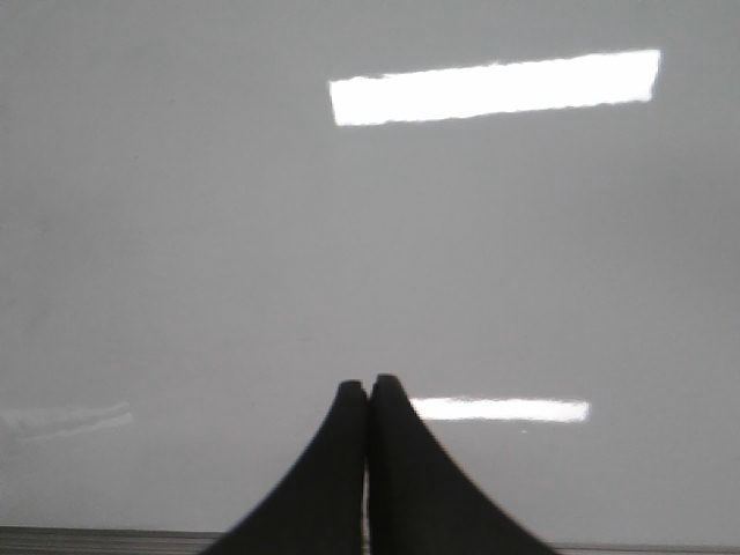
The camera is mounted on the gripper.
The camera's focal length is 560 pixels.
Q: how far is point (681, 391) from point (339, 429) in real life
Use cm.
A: 23
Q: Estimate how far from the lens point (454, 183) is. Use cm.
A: 29
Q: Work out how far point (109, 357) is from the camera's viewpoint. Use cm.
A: 30
